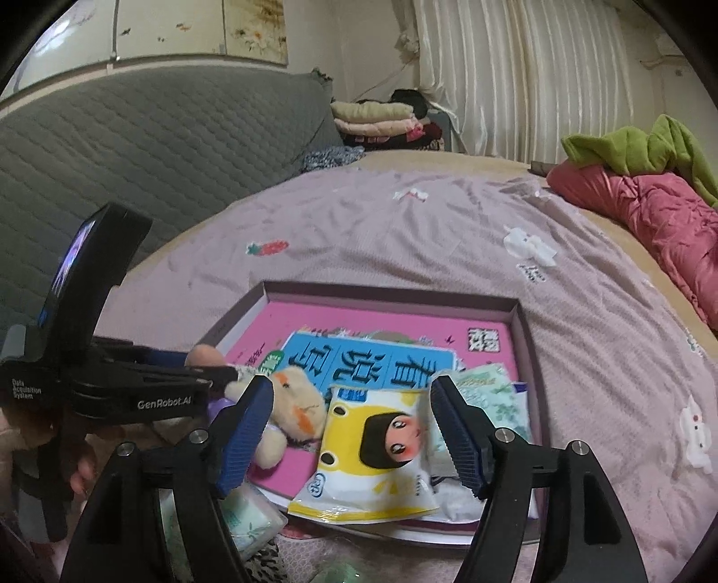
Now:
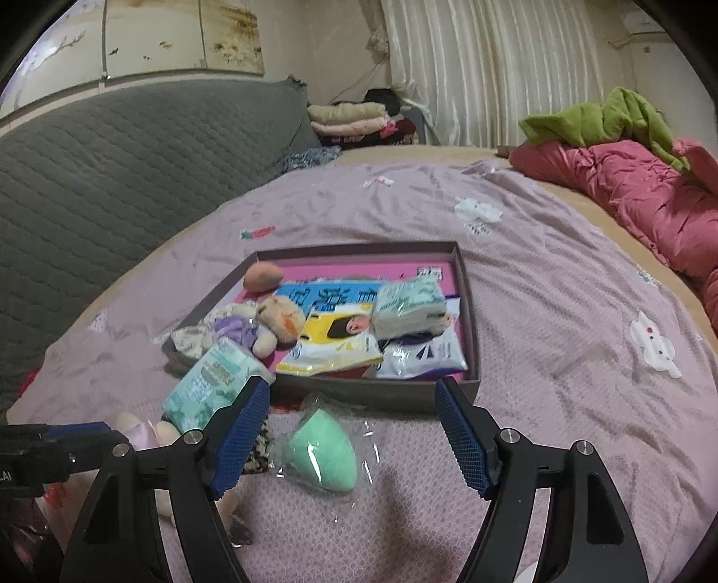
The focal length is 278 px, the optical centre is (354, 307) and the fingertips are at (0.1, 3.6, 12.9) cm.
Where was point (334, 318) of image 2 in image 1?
[366, 415]
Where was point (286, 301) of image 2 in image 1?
[299, 382]
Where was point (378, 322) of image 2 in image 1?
[433, 450]
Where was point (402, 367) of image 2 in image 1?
[458, 510]
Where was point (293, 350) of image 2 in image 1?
[313, 483]
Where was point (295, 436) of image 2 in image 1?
out of view
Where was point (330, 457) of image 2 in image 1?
out of view
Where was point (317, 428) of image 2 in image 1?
out of view
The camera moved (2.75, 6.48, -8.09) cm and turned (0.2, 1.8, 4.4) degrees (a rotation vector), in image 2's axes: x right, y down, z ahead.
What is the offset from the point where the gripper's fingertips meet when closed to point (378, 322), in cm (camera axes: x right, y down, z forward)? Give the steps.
In image 1: (433, 450)
Lens distortion: too large to triangulate
Estimated depth ≈ 20.5 cm
Right of the camera = (x - centre x) × depth / focal length = (378 - 354) × 20.5 / 278 = 1.8 cm
Down from the camera = (y - centre y) × depth / focal length = (322 - 307) × 20.5 / 278 = 1.1 cm
Offset = (right, down, depth) - fingertips = (1.8, 1.1, 20.5) - (0.1, 3.6, 12.9) = (1.7, -2.5, 7.6) cm
Would closing now pinch that exact spot? no
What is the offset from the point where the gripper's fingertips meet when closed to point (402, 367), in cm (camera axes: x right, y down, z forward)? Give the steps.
In image 1: (458, 510)
Lens distortion: too large to triangulate
Estimated depth ≈ 19.8 cm
Right of the camera ≈ 3.5 cm
Down from the camera ≈ 4.4 cm
Offset = (right, down, depth) - fingertips = (3.5, 4.4, 19.8) - (0.1, 3.6, 12.9) = (3.4, 0.8, 6.9) cm
Would closing now pinch that exact spot? no
